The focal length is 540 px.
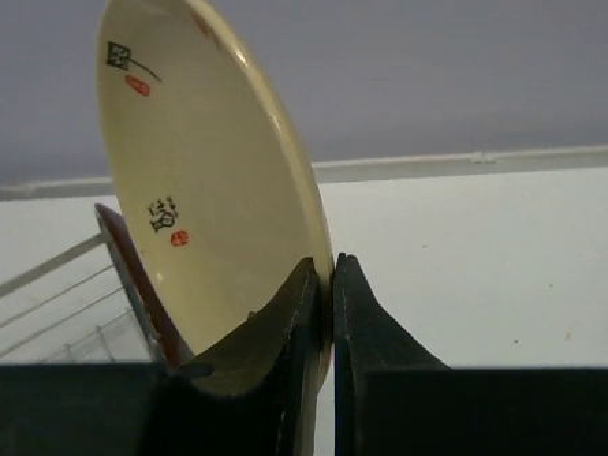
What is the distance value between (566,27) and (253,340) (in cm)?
48.8

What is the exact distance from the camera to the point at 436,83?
52.8 centimetres

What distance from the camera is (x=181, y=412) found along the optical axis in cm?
4.4

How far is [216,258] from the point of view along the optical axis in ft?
0.753

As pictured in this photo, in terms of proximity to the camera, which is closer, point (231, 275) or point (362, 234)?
point (231, 275)

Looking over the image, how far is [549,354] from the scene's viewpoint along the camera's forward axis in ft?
1.485

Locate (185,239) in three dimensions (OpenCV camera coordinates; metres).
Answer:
(-0.051, 0.005, 0.240)

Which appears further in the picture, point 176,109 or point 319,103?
point 319,103

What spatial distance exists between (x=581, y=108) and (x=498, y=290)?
21.9 centimetres

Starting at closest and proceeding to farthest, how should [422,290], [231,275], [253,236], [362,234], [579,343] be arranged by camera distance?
1. [253,236]
2. [231,275]
3. [579,343]
4. [422,290]
5. [362,234]

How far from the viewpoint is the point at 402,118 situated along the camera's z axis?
571 mm

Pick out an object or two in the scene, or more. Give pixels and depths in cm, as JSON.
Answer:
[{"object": "cream plate", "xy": [201, 176], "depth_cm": 21.6}]

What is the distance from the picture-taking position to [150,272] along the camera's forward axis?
250mm

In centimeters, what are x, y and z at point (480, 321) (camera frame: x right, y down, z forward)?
(15.9, 8.5, 48.1)

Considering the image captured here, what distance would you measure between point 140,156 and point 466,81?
1.268 ft

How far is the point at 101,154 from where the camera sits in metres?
0.653

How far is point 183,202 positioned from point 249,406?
0.180 m

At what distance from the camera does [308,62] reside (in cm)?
51.7
